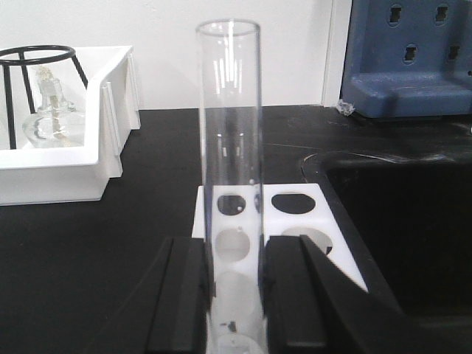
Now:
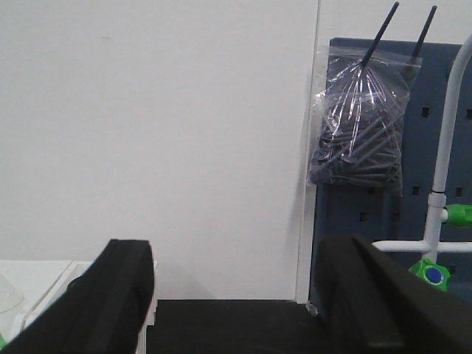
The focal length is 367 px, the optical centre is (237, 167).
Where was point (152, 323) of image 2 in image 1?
[137, 126]
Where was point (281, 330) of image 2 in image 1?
[305, 129]
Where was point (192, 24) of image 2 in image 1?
out of view
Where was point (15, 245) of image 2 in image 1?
out of view
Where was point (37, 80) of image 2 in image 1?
out of view
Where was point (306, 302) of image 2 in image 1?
[336, 104]
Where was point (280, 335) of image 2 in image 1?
[305, 134]
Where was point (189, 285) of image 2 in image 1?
[184, 90]
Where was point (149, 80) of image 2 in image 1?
out of view
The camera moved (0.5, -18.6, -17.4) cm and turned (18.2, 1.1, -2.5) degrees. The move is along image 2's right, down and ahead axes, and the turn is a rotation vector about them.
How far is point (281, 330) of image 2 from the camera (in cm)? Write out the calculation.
In image 1: (305, 129)
Lens distortion: small
Corrected for the turn = (305, 129) rotated by (-18.2, -1.1, 2.5) degrees = (298, 250)
Disparity in y = 250 − 330 = -80 px
Pixels from centre = 250 − 167 = 83 px
Depth = (focal length × move down − pixels from centre × move ahead) / disparity = (367 × (-18.6) − 83 × (-17.4)) / (-80) = (-6826.2 − (-1444.2)) / (-80) = -5382 / (-80) = 67.3 cm
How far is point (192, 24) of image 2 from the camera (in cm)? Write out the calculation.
In image 1: out of view, so can't triangulate
Depth ≈ 68.1 cm
